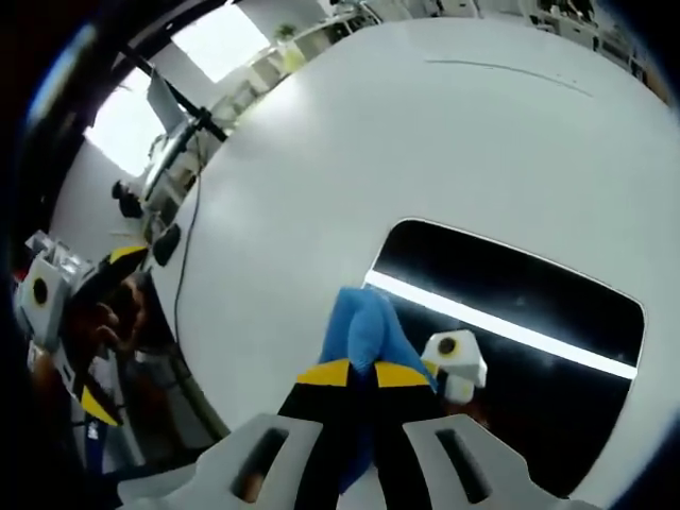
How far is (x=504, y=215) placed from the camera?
0.430 feet

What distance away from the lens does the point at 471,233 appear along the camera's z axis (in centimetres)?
13.4

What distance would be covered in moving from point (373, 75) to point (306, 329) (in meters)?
0.393

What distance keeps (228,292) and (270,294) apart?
0.220 feet

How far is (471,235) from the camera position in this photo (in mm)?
133

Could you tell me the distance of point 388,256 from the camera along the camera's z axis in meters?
0.153

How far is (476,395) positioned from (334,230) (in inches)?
6.35

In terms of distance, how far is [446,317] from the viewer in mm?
122

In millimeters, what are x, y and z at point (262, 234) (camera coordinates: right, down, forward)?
(-95, -27, 225)

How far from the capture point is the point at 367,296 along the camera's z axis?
5.04 inches

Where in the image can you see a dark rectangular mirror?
(521, 308)

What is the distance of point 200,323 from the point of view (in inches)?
8.80

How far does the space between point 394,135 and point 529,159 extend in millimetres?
136

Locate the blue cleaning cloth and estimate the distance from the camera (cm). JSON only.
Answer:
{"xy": [363, 329], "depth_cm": 11.5}

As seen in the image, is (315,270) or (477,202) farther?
(315,270)

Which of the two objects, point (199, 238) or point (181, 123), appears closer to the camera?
point (199, 238)

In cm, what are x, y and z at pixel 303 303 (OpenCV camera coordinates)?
(-3.8, 3.4, 17.2)

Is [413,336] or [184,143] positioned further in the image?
[184,143]

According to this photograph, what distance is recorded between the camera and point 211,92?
275.1 cm
